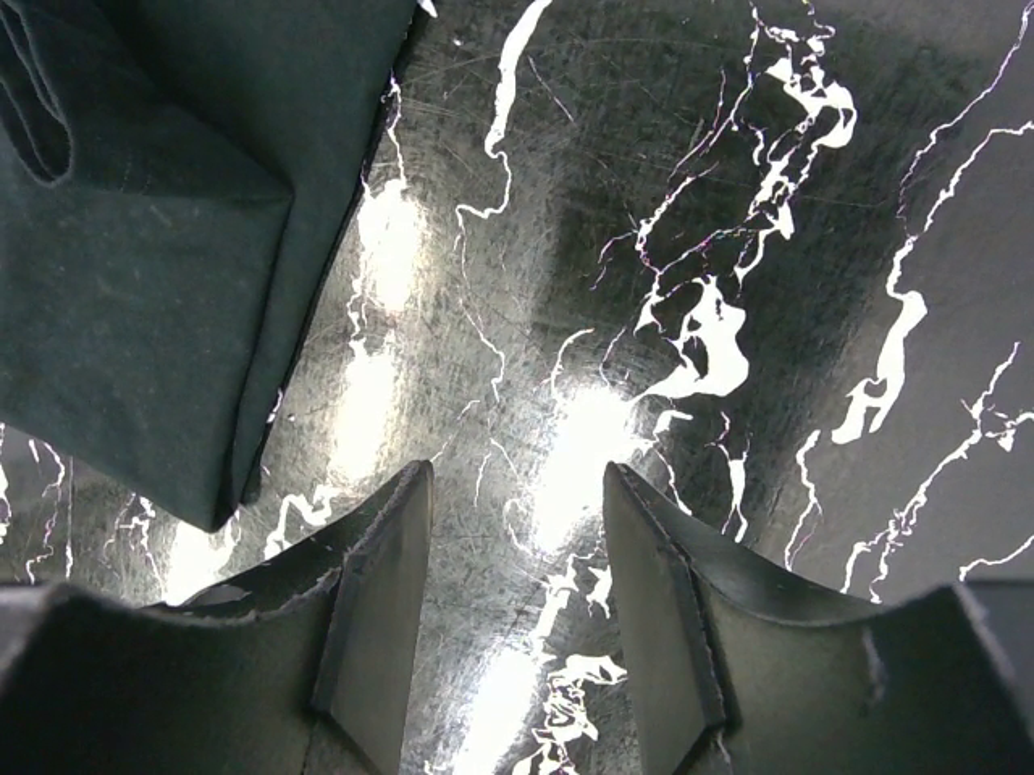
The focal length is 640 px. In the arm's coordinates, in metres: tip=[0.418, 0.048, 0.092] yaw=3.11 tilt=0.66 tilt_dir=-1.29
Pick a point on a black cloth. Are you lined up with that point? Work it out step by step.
Black cloth: pixel (184, 146)
Going straight down, the gripper lands at: (571, 394)
Gap right in the picture ≈ -0.135 m
Gap up in the picture ≈ 0.087 m
Picture right, in the arm's axes = (cos(yaw), sin(yaw)) = (cos(3.11), sin(3.11)) = (-1.000, 0.032)
Picture up, in the arm's axes = (-sin(yaw), cos(yaw)) = (-0.032, -1.000)
Move = gap right * picture right + gap up * picture up = -0.135 * (-1.000, 0.032) + 0.087 * (-0.032, -1.000) = (0.132, -0.091) m
New position = tip + move = (0.418, 0.048) + (0.132, -0.091) = (0.550, -0.043) m
Distance to move = sqrt(0.132^2 + (-0.091)^2) = 0.160 m
Lined up (within 0.02 m)? 0.160 >= 0.02, so no
